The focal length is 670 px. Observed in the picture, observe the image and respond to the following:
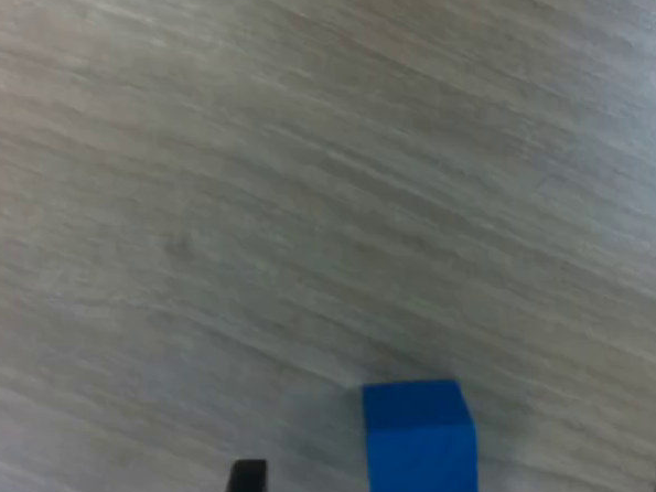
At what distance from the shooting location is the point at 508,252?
0.566 feet

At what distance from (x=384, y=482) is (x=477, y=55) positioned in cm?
10.3

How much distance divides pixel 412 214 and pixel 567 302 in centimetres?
4.6

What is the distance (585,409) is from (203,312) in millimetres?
104

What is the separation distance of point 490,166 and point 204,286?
7.9cm

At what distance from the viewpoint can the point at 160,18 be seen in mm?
161

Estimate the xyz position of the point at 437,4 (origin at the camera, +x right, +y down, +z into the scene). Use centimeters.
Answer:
(2.6, -5.7, 16.0)

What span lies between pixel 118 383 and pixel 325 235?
69mm

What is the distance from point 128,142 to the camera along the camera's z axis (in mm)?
167

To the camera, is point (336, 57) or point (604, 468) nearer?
point (336, 57)

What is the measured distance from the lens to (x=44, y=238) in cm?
17.2

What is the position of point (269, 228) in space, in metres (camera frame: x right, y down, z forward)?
(-0.015, -0.004, 0.172)

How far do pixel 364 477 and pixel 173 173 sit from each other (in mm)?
97

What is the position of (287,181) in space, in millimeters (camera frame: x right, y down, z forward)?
(-10, -16, 169)

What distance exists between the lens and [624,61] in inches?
6.41

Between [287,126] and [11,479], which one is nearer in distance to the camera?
[287,126]

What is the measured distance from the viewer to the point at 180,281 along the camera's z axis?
175 millimetres

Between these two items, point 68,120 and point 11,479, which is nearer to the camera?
point 68,120

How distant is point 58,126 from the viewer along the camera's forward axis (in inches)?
6.56

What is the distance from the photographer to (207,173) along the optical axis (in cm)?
16.9

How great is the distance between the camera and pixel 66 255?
173 mm
